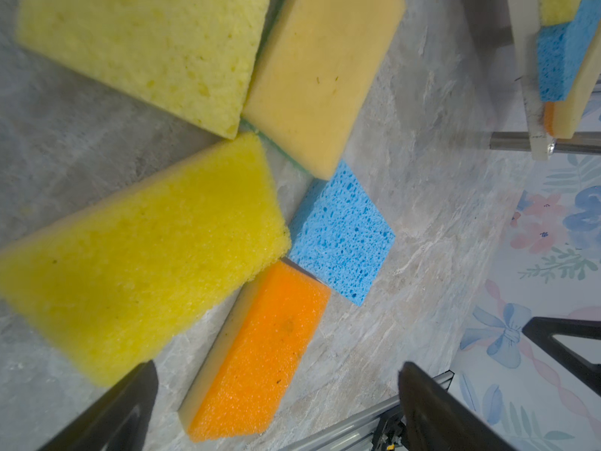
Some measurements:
**Question:** lateral offset of the unsqueezed sponge seen at [341, 232] from the gripper fingers?
(1) right 5.2 cm
(2) left 5.2 cm
**Answer:** (1)

**Question:** Tell me if the orange sponge seen at [231, 403] is further right than the fingers.
(1) Yes
(2) No
**Answer:** (2)

**Question:** Measure the sideways offset of the yellow sponge seen at [326, 47] from the jaws.
(1) left 2.8 cm
(2) right 2.8 cm
**Answer:** (2)

**Question:** I'm the arm. In my wrist camera, how far is the orange sponge seen at [231, 403] above or below where I'm pointing?
(1) up 7.8 cm
(2) down 7.8 cm
**Answer:** (2)

**Question:** how far do I still have to push forward to be even with the orange sponge seen at [231, 403]
(1) 6.2 cm
(2) 2.4 cm
(3) 1.5 cm
(4) 3.8 cm
**Answer:** (4)

